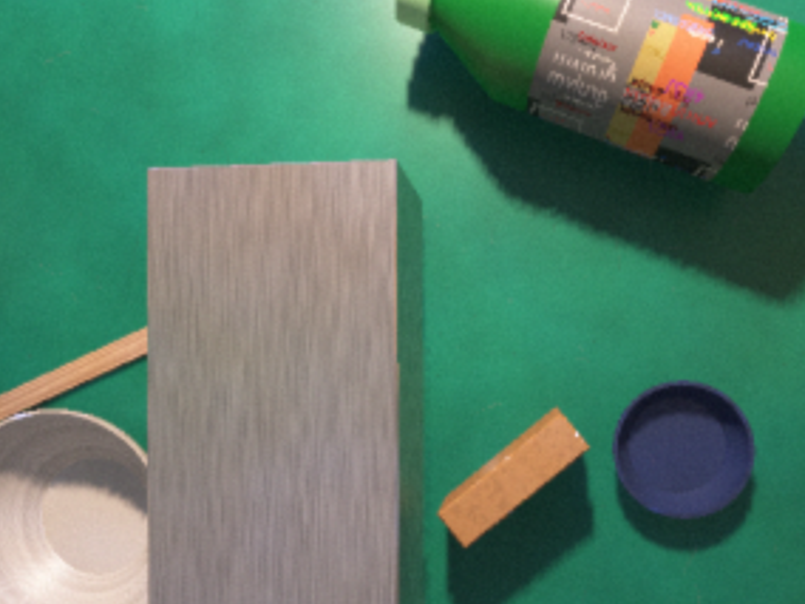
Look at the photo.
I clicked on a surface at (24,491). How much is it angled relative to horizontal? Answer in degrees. About 43°.
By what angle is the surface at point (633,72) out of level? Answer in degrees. About 28°.
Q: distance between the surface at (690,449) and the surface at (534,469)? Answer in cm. About 7.0 cm.
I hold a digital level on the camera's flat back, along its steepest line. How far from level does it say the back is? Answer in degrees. About 10°.
